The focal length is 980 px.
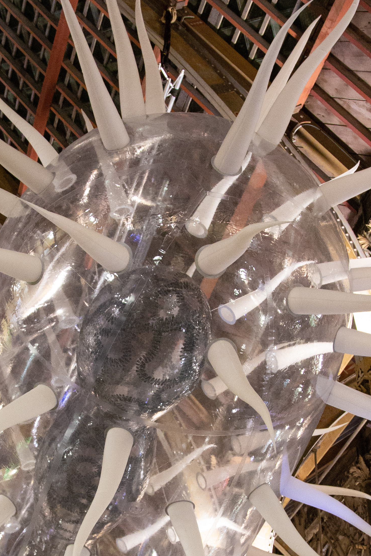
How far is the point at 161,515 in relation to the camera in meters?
1.63

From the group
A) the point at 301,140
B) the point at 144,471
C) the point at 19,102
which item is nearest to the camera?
the point at 144,471

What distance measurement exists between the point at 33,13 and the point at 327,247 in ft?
43.5

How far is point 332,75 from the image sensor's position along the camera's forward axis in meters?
9.44

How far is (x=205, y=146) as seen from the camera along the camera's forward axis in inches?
71.2

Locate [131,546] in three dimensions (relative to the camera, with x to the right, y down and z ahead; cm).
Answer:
(-9, 45, 162)

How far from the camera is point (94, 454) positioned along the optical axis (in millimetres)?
1613

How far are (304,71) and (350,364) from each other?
25.5ft

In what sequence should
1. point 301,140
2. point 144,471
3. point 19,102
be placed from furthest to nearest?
1. point 19,102
2. point 301,140
3. point 144,471

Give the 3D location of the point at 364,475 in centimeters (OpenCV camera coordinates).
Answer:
(321, 356, 1763)

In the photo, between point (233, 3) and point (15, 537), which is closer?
point (15, 537)

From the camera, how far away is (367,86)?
30.9 ft

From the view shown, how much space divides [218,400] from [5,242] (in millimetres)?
547

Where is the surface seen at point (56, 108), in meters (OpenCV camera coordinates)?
(-1.86, -2.41, 14.38)

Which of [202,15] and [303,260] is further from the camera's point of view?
[202,15]

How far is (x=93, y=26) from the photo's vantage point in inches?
511

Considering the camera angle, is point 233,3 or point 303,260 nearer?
point 303,260

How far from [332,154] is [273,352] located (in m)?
8.11

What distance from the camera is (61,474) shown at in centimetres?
162

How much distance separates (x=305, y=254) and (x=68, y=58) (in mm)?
12054

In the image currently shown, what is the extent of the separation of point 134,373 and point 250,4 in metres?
9.25

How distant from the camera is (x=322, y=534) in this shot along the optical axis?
739 inches

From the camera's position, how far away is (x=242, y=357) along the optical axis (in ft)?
5.48
